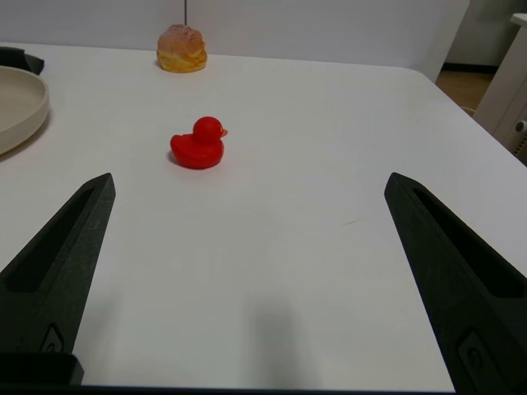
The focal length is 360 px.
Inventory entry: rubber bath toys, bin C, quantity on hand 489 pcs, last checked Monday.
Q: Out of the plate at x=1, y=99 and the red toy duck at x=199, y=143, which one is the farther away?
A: The plate
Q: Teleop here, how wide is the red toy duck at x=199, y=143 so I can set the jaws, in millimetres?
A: 52 mm
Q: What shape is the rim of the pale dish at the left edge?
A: Round
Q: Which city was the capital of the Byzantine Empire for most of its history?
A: Constantinople
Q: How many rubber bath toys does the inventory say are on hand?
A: 489 pcs
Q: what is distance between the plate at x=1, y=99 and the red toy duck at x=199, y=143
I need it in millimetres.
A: 263 mm
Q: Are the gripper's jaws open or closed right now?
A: The gripper is open.
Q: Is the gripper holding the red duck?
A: No, the red duck is sitting on the table.
